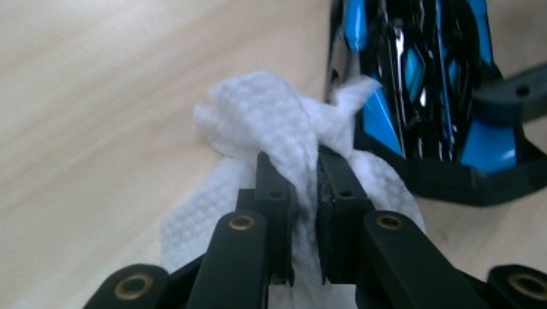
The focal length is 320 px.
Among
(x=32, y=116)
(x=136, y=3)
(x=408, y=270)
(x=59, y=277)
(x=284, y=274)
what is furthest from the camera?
(x=136, y=3)

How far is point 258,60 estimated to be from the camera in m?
0.14

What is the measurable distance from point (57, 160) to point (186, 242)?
0.213 feet

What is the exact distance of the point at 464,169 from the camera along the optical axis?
3.88 inches

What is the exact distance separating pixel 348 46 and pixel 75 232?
12.0 centimetres

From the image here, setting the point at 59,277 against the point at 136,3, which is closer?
the point at 59,277

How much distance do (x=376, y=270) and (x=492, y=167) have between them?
70mm

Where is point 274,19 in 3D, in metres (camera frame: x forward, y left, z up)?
(0.156, 0.000, 0.066)

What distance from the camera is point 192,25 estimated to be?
0.15m

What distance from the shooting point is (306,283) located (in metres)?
0.08

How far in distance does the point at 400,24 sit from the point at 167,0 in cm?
10.9

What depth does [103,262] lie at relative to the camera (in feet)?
0.35

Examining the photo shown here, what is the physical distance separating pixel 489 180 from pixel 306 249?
0.201ft

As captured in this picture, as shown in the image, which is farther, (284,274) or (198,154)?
(198,154)

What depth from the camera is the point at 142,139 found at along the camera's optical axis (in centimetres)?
12.4

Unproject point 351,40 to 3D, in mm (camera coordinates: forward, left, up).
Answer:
(124, -30, 44)

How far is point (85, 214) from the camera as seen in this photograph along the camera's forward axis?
11.1 centimetres

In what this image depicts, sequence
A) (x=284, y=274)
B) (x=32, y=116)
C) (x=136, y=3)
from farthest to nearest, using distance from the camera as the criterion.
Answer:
(x=136, y=3) > (x=32, y=116) > (x=284, y=274)

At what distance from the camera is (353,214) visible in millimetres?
66

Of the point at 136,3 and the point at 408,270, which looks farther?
the point at 136,3

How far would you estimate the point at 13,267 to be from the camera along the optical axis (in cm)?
10.2

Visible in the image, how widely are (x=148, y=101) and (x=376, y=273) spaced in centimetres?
11.1

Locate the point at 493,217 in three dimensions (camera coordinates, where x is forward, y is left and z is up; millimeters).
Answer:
(126, -87, -25)
